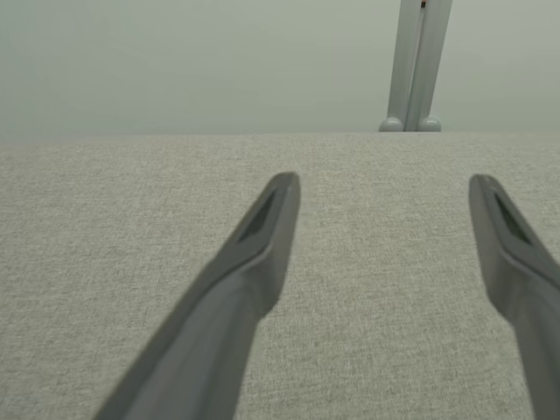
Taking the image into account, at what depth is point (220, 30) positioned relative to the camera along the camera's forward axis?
60.0 centimetres

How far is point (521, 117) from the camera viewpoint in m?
0.677

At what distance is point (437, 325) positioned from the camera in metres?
0.204

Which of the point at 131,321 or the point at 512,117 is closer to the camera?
the point at 131,321

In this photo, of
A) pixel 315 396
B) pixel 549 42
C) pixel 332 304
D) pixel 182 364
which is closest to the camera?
pixel 182 364

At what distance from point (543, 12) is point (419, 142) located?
418mm

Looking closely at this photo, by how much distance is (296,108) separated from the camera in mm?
671

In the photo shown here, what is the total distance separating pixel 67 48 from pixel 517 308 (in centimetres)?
68.2

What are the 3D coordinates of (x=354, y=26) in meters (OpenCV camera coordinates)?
(0.106, -0.267, 0.590)

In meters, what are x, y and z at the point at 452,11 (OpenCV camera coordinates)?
(0.252, -0.294, 0.572)

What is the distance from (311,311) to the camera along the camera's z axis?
217mm

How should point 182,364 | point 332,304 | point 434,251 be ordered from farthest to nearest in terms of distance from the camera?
point 434,251
point 332,304
point 182,364

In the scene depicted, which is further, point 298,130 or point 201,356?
point 298,130

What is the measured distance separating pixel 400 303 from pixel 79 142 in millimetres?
302

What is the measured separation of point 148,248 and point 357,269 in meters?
0.117

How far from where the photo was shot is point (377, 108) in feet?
2.199

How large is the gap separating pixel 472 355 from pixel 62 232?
23.5cm

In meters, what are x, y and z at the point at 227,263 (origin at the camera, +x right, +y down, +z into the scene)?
(-0.009, 0.009, 0.082)

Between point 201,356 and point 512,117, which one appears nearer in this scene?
point 201,356

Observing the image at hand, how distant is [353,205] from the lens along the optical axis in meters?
0.281

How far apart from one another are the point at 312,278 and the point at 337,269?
0.015 m

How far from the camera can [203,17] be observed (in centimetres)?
59.1

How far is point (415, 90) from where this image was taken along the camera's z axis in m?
0.654
